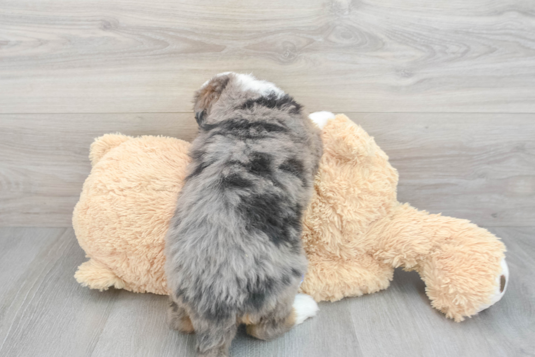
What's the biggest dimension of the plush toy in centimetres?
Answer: approx. 62.0 centimetres
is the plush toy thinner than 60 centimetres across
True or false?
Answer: true
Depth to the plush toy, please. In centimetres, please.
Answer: approx. 66.1 centimetres
